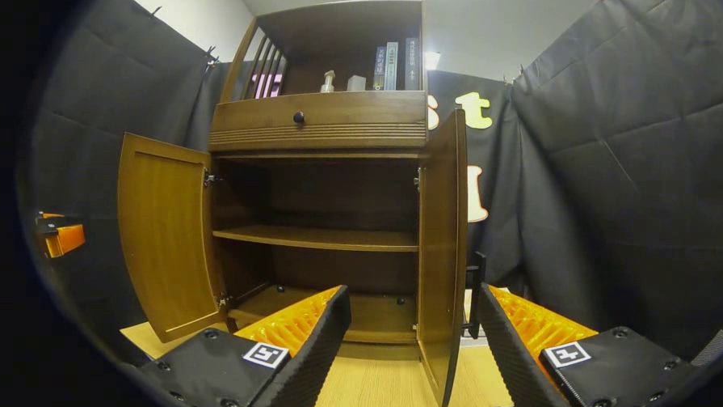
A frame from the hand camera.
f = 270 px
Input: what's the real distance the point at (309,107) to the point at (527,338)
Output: Straight line: 605 mm.
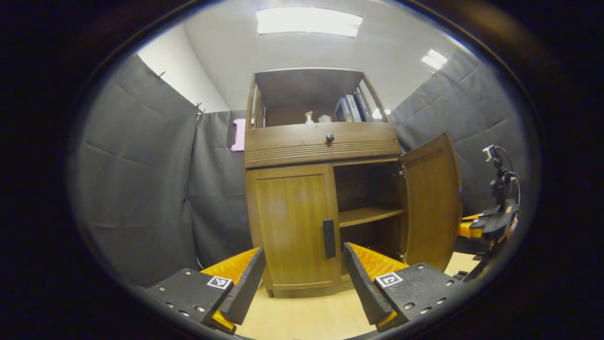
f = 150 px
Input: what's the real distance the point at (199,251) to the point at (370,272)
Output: Straight line: 954 mm.
